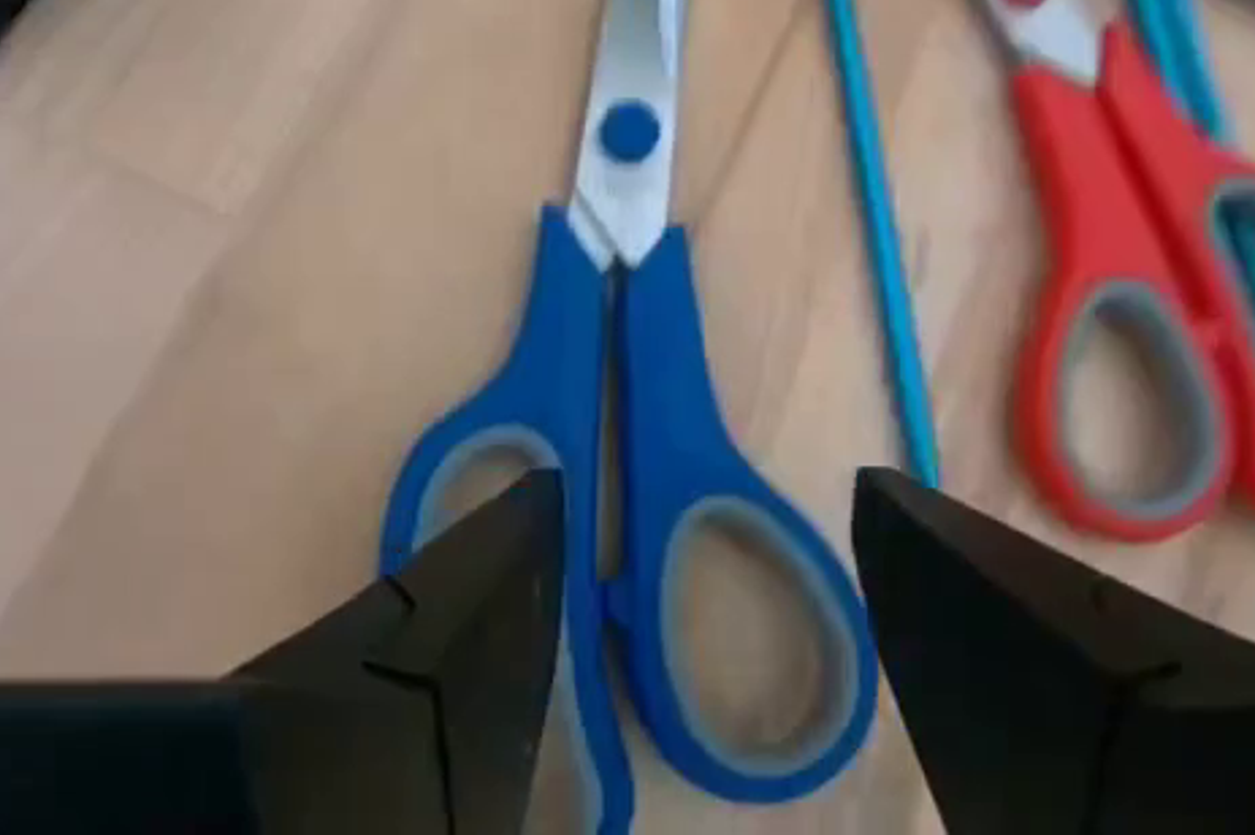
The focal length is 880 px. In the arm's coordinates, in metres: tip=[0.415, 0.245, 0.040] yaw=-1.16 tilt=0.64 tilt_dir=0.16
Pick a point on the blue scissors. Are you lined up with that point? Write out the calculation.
Blue scissors: pixel (624, 497)
Where the gripper would land if lowered straight down: (665, 514)
Error right in the picture ≈ -0.006 m
Error up in the picture ≈ 0.003 m
Picture right, in the arm's axes = (cos(yaw), sin(yaw)) = (cos(-1.16), sin(-1.16)) = (0.399, -0.917)
Picture up, in the arm's axes = (-sin(yaw), cos(yaw)) = (0.917, 0.399)
Move = error right * picture right + error up * picture up = -0.006 * (0.399, -0.917) + 0.003 * (0.917, 0.399) = (0.000, 0.007) m
Goal = tip + move = (0.415, 0.245) + (0.000, 0.007) = (0.415, 0.252) m
Length of the move = sqrt(0.000^2 + 0.007^2) = 0.007 m
Lined up (within 0.02 m)? 0.007 < 0.02, so yes
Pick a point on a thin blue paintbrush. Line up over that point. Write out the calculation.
Thin blue paintbrush: pixel (868, 164)
Where the gripper would land if lowered straight down: (665, 514)
Error right in the picture ≈ 0.040 m
Error up in the picture ≈ 0.063 m
Picture right, in the arm's axes = (cos(yaw), sin(yaw)) = (cos(-1.16), sin(-1.16)) = (0.399, -0.917)
Picture up, in the arm's axes = (-sin(yaw), cos(yaw)) = (0.917, 0.399)
Move = error right * picture right + error up * picture up = 0.040 * (0.399, -0.917) + 0.063 * (0.917, 0.399) = (0.074, -0.012) m
Goal = tip + move = (0.415, 0.245) + (0.074, -0.012) = (0.489, 0.233) m
Length of the move = sqrt(0.074^2 + (-0.012)^2) = 0.075 m
Lined up already (within 0.02 m)? 0.075 >= 0.02, so no
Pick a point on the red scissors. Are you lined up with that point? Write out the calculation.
Red scissors: pixel (1166, 226)
Where the gripper would land if lowered straight down: (665, 514)
Error right in the picture ≈ 0.095 m
Error up in the picture ≈ 0.053 m
Picture right, in the arm's axes = (cos(yaw), sin(yaw)) = (cos(-1.16), sin(-1.16)) = (0.399, -0.917)
Picture up, in the arm's axes = (-sin(yaw), cos(yaw)) = (0.917, 0.399)
Move = error right * picture right + error up * picture up = 0.095 * (0.399, -0.917) + 0.053 * (0.917, 0.399) = (0.087, -0.066) m
Goal = tip + move = (0.415, 0.245) + (0.087, -0.066) = (0.502, 0.179) m
Length of the move = sqrt(0.087^2 + (-0.066)^2) = 0.109 m
Lined up (within 0.02 m)? 0.109 >= 0.02, so no
